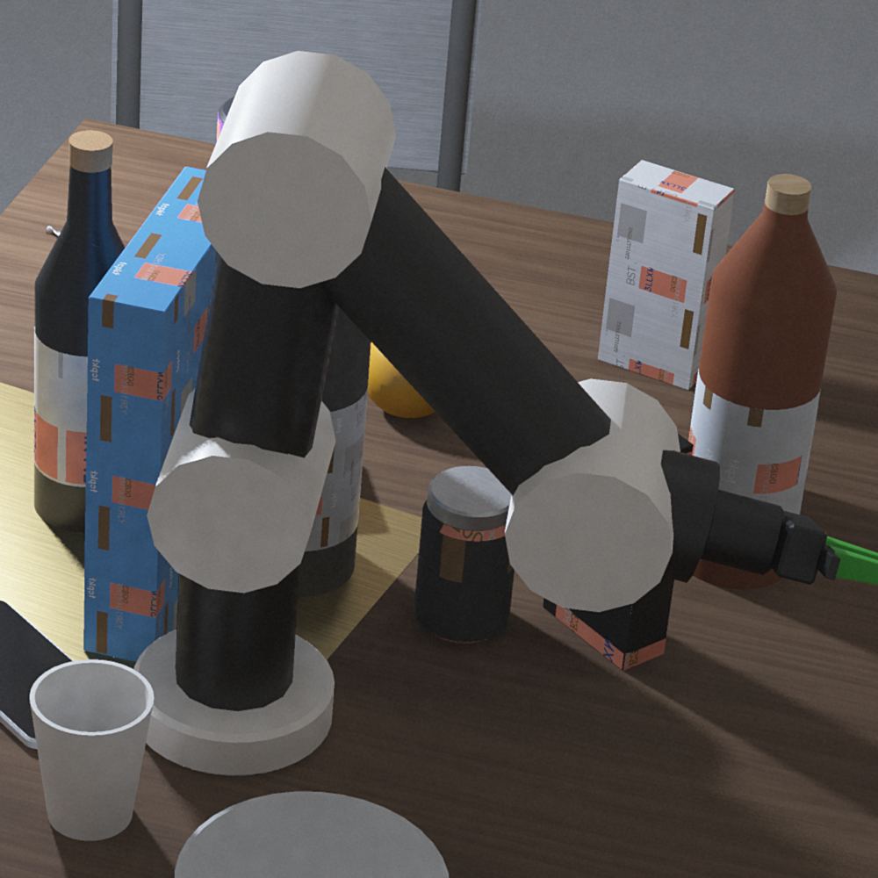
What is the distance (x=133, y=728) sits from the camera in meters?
1.882

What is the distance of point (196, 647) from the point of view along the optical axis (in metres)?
1.979

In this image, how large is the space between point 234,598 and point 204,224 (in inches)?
11.03

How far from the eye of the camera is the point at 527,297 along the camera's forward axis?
255.9 centimetres

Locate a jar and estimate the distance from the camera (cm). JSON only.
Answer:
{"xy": [464, 557], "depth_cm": 209.1}

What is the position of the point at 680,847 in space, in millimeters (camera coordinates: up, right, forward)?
(-265, 157, 1968)

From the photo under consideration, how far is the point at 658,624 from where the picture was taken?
2.123m

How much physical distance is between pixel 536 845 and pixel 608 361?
24.21 inches

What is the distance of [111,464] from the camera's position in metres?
2.009

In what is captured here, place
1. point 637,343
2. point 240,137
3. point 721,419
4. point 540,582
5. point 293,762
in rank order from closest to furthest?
point 240,137 < point 540,582 < point 293,762 < point 721,419 < point 637,343

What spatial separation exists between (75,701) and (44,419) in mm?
304

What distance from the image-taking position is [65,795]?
1.907 m

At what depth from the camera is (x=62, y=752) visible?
6.179 ft

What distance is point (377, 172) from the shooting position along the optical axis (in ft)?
5.900

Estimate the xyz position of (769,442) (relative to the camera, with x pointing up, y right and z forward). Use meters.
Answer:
(-0.002, 0.234, 2.151)

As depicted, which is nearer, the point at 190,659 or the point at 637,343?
the point at 190,659

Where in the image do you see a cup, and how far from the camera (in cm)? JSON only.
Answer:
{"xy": [90, 744], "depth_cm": 187.5}

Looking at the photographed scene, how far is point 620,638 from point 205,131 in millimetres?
1572
